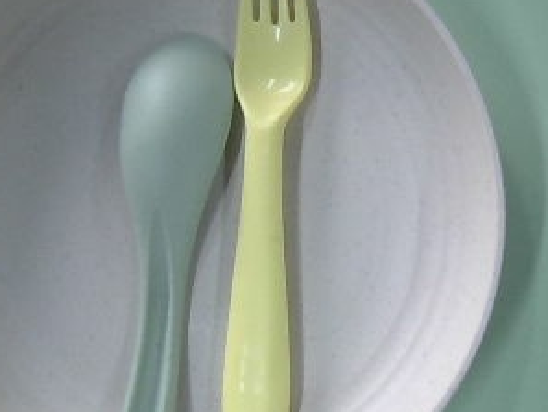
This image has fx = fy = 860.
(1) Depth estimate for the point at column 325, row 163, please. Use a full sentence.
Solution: From the viewpoint of this photo, the point at column 325, row 163 is 0.284 m away.
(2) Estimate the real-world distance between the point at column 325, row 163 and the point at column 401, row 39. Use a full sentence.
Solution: A straight line from the point at column 325, row 163 to the point at column 401, row 39 would be 0.046 m long.
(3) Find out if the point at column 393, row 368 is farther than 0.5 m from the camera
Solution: nope
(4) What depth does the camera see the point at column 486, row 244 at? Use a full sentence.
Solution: The scene depth at the point at column 486, row 244 is 0.252 m.
